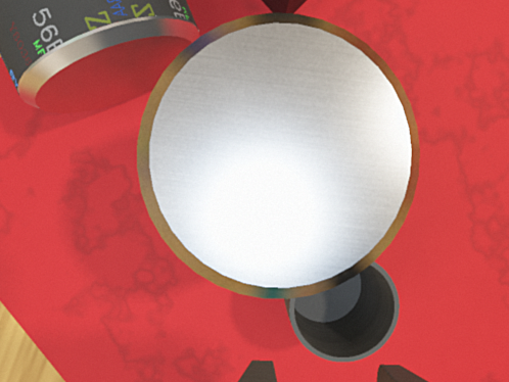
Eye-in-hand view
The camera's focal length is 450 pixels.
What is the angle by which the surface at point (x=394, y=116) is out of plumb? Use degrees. 90 deg
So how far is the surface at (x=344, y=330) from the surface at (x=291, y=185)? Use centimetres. 11.7 cm
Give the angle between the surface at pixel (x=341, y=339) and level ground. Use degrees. 88 deg
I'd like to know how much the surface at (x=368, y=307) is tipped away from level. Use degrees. 87 deg
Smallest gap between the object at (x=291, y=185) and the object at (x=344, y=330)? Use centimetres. 0.4 cm
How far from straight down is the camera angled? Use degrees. 2 deg
